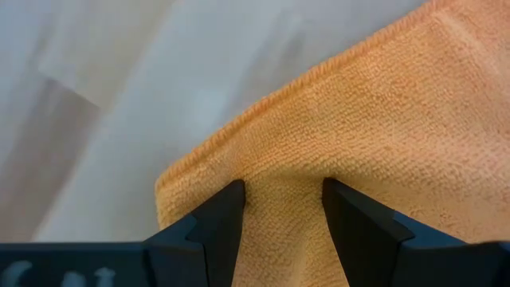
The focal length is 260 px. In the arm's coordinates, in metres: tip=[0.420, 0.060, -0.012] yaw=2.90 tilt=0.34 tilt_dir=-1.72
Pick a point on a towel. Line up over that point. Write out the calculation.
Towel: at (283, 169)
Going straight down, the gripper lands at: (281, 191)
Gap right in the picture ≈ 0.000 m
Gap up in the picture ≈ 0.010 m
Picture right, in the arm's axes = (cos(yaw), sin(yaw)) = (cos(2.90), sin(2.90)) = (-0.971, 0.239)
Picture up, in the arm's axes = (-sin(yaw), cos(yaw)) = (-0.239, -0.971)
Move = gap right × picture right + gap up × picture up = 0.000 × (-0.971, 0.239) + 0.010 × (-0.239, -0.971) = (-0.002, -0.010) m
Target = tip + move = (0.420, 0.060) + (-0.002, -0.010) = (0.418, 0.050) m
Distance to move = √((-0.002)² + (-0.010)²) = 0.010 m
Already lined up (within 0.02 m)? 0.010 < 0.02, so yes
